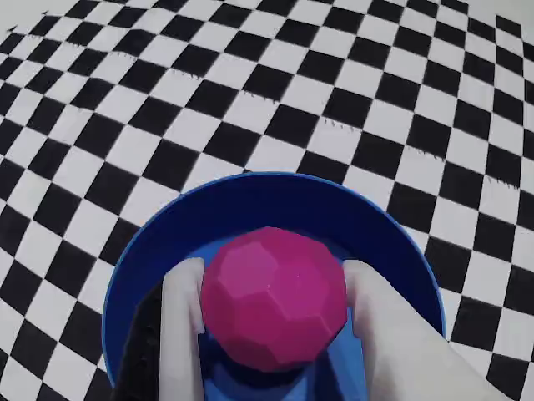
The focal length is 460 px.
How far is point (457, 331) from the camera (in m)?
0.162
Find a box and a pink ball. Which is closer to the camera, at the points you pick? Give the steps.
Box: at (250, 196), depth ≈ 15.3 cm
Pink ball: at (274, 296), depth ≈ 9.8 cm
Compare the depths: 9.8 < 15.3
Closer: pink ball
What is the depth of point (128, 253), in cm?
12.7
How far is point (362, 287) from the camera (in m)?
0.102
